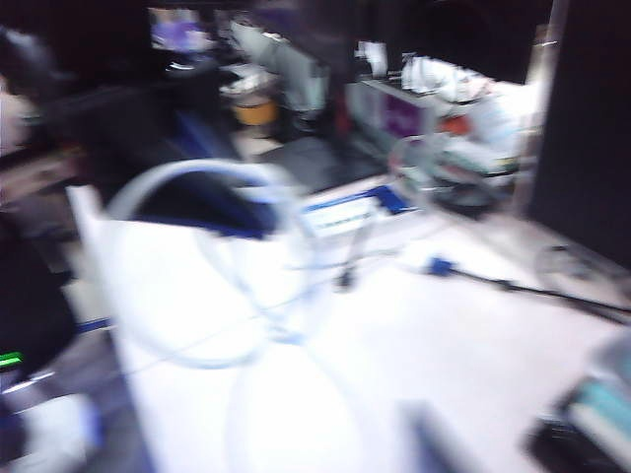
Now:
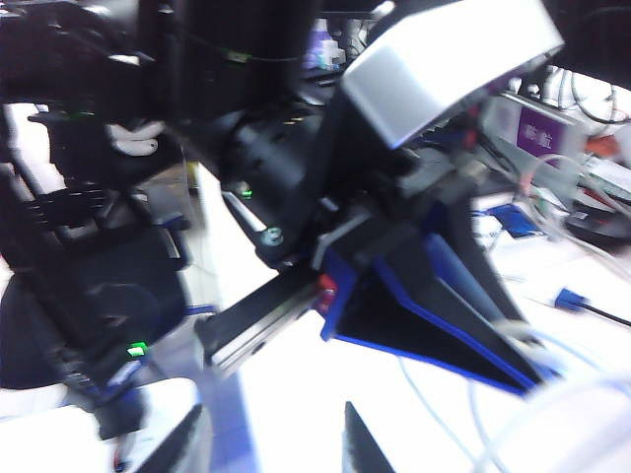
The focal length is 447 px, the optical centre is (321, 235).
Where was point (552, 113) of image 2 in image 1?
[409, 98]
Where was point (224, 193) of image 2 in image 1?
moved
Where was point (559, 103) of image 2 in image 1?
[417, 89]
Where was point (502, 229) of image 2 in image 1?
[380, 208]
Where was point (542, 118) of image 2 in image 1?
[400, 103]
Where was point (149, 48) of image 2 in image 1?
moved
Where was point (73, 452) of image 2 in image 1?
out of view
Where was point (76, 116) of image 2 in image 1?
moved
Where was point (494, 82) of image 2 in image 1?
moved
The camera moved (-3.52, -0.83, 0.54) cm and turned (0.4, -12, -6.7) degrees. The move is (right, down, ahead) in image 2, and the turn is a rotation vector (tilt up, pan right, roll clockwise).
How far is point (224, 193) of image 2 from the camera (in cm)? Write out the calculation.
Same point in image 1: it moved, so can't triangulate
Depth by eye ≈ 21.5 cm
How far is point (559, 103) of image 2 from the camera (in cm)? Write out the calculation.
Same point in image 1: (417, 89)
Lens distortion: small
Without the rotation = (417, 89) rotated by (-0.4, 12, 6.7) degrees = (539, 100)
Disparity in x = 539 - 559 = -20 px
Pixels from centre = 539 - 321 = 218 px
Depth = (focal length * move right - pixels from centre * move ahead) / disparity = (447 * (-3.52) - 218 * 0.54) / (-20) = (-1573.44 - 117.72) / (-20) = -1691.16 / (-20) = 84.6 cm
